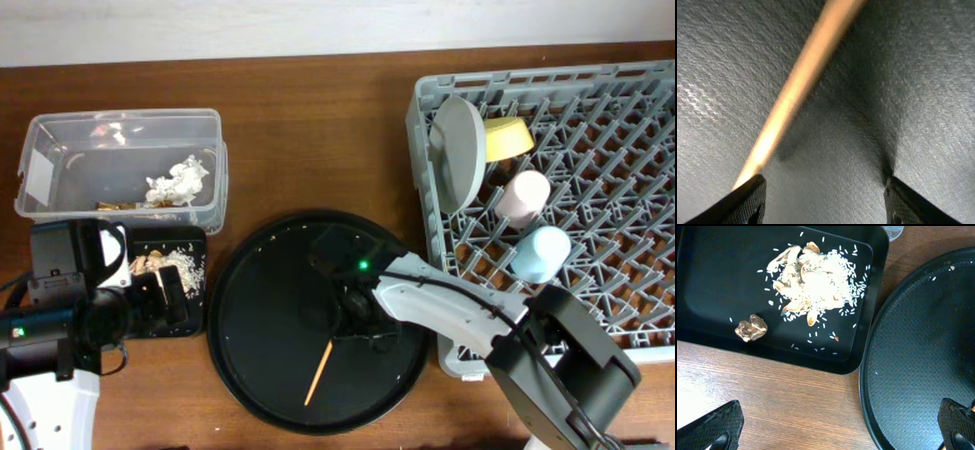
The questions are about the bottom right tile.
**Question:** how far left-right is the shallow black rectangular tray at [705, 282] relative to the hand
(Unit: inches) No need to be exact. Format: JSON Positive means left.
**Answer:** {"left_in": 7}

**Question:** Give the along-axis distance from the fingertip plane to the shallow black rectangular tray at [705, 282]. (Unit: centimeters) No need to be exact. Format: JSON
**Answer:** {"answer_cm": 20}

